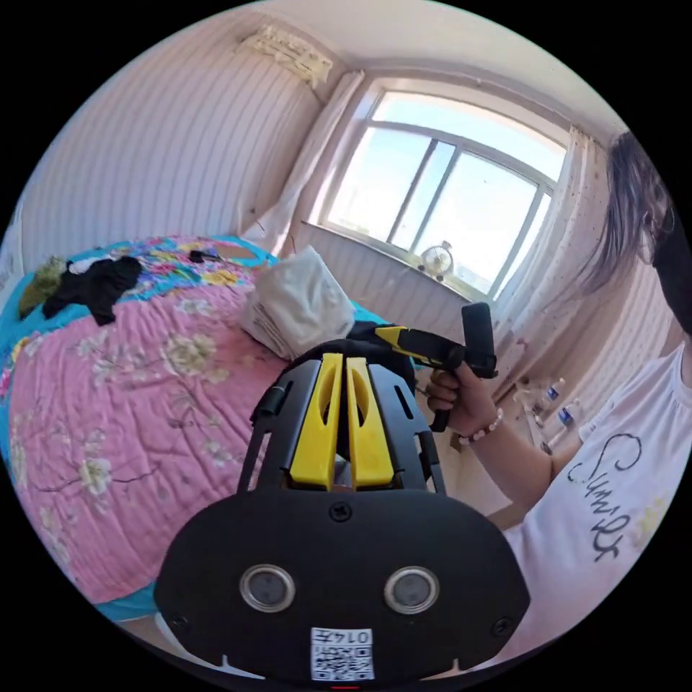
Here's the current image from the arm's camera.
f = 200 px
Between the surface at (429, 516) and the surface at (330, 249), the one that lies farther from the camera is the surface at (330, 249).
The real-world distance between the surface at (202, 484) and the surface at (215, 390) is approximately twenty-six centimetres.
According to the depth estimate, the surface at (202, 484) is thirty centimetres from the camera.
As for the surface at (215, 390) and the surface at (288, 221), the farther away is the surface at (288, 221).
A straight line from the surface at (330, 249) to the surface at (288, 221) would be sixty-seven centimetres long.
